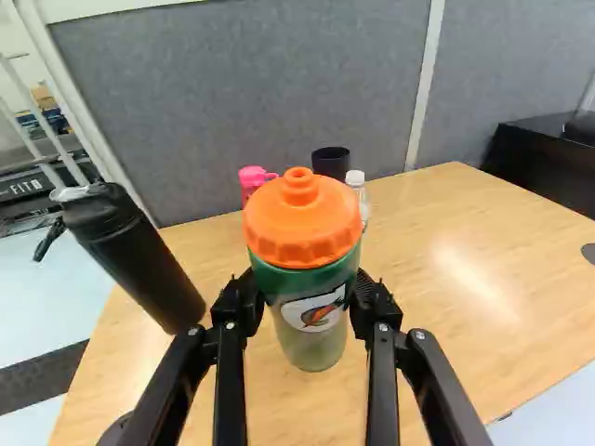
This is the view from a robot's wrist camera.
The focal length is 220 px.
Prompt: Between pixel x=435, y=75 and pixel x=432, y=226, how far is it? Report lengths in inches.
Response: 18.0 in

Prompt: Which is closest to the camera between pixel x=84, y=402 and pixel x=80, y=32?
Response: pixel x=84, y=402

Prompt: If I'm looking through this camera, how far away is pixel x=269, y=119? Report lengths in inches.
Response: 22.5 in

